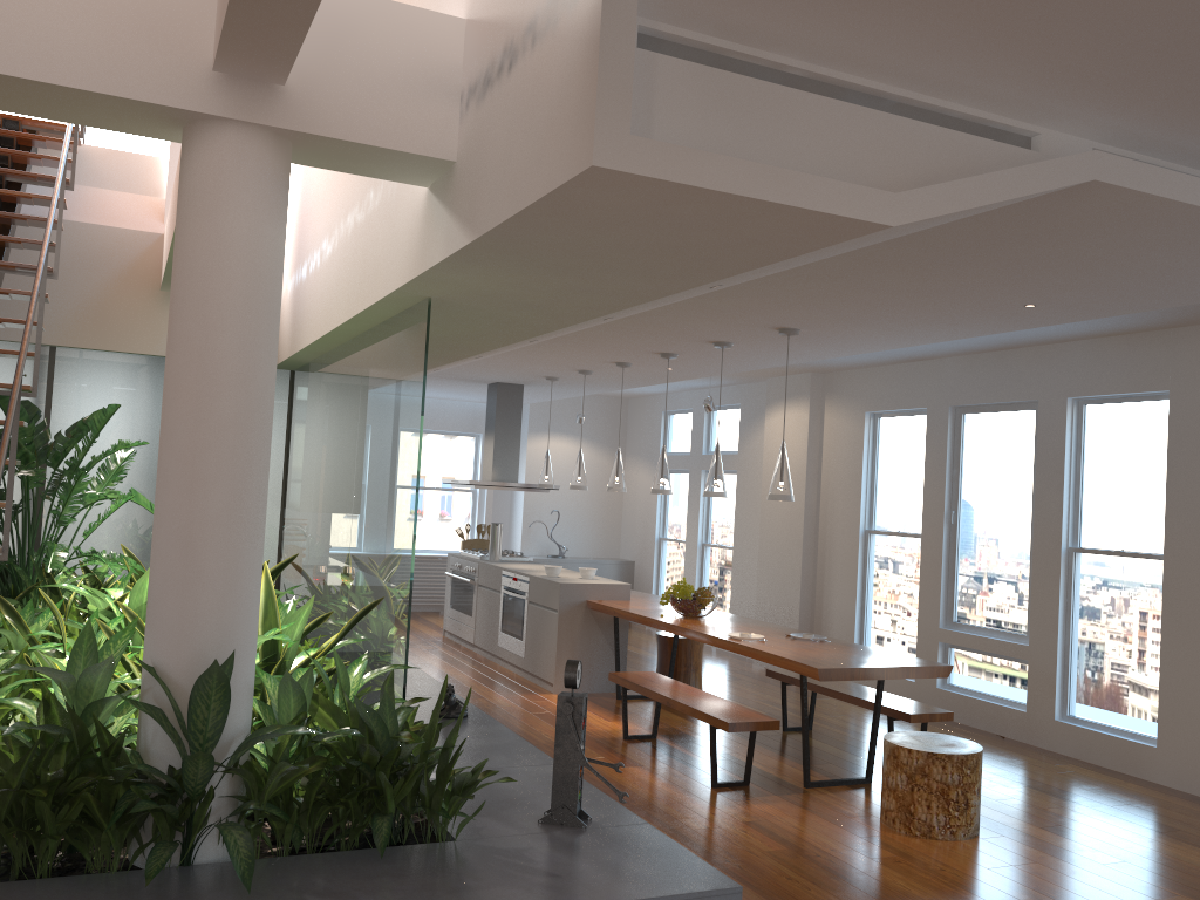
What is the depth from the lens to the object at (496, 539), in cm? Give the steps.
Opposite edges: (496, 522), (494, 561)
Real size across the line of sight ~ 36.3 cm
Apparent size = sqrt((496 - 494)**2 + (561 - 522)**2) = 39 px
Focal length ~ 1040 px
Distance from the camera = focal length * real size / apparent size = 1040 * 36.3 / 39 = 968.0 cm
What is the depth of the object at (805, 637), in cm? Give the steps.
Opposite edges: (787, 634), (828, 639)
Real size across the line of sight ~ 24.7 cm
Apparent size = sqrt((828 - 787)**2 + (639 - 634)**2) = 41 px
Distance from the camera = focal length * real size / apparent size = 1040 * 24.7 / 41 = 626.5 cm
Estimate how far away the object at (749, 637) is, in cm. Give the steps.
Opposite edges: (728, 636), (765, 637)
Real size across the line of sight ~ 22.3 cm
Apparent size = sqrt((765 - 728)**2 + (637 - 636)**2) = 37 px
Distance from the camera = focal length * real size / apparent size = 1040 * 22.3 / 37 = 626.8 cm
